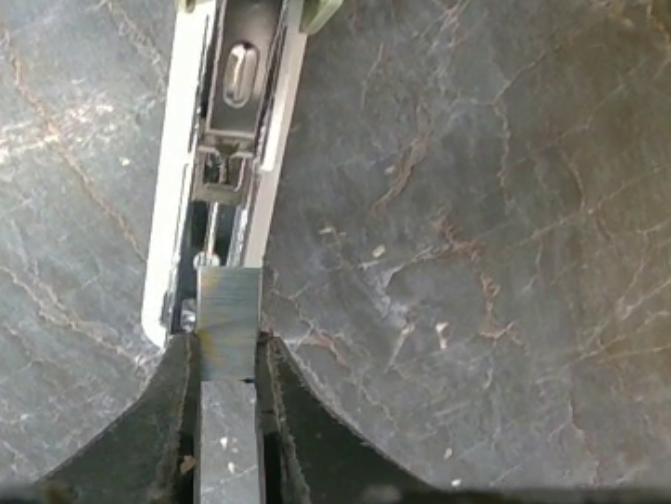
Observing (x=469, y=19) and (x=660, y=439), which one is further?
(x=660, y=439)

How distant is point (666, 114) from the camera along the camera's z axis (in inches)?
7.73

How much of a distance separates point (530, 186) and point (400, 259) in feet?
0.13

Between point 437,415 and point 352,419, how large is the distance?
27 millimetres

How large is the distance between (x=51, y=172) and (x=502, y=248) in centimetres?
12.3

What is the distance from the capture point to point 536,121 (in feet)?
0.63

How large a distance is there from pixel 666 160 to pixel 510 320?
59 millimetres

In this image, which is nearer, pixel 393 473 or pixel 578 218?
pixel 393 473

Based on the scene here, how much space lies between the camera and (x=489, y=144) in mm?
193

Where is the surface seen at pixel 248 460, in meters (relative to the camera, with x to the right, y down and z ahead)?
(-0.028, 0.066, 0.229)

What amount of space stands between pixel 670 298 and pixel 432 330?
2.70 inches

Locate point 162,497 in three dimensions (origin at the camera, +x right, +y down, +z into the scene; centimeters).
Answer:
(-1.7, 2.4, 7.0)

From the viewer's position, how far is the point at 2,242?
0.19 m

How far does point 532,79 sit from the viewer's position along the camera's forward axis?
7.38 inches

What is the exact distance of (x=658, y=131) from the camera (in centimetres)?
19.8

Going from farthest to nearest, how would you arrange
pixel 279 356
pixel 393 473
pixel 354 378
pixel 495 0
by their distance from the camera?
pixel 354 378
pixel 495 0
pixel 279 356
pixel 393 473

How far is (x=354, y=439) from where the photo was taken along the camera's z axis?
0.306ft

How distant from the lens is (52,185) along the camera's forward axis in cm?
18.2

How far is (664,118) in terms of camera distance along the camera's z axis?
19.7cm

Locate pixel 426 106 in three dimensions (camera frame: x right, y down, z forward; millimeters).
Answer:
(22, -36, 187)

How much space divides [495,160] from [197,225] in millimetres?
85

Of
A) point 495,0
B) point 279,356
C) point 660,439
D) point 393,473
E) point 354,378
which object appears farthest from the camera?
point 660,439

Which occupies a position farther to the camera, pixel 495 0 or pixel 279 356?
pixel 495 0
